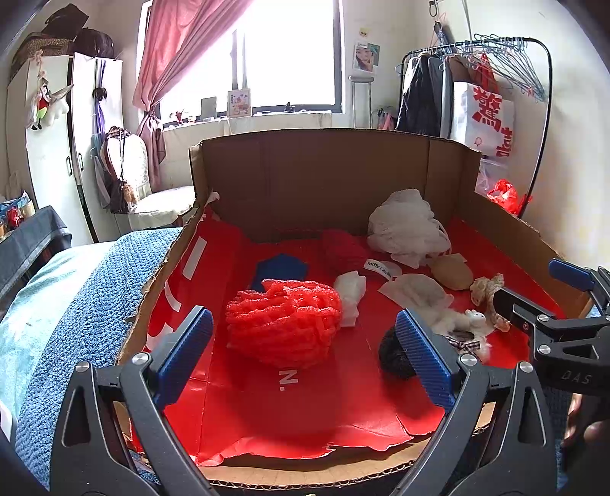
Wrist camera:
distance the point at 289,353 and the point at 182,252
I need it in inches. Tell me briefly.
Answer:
That's roughly 5 in.
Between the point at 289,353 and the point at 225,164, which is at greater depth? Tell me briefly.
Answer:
the point at 225,164
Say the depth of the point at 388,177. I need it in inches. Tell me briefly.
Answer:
Looks like 11 in.
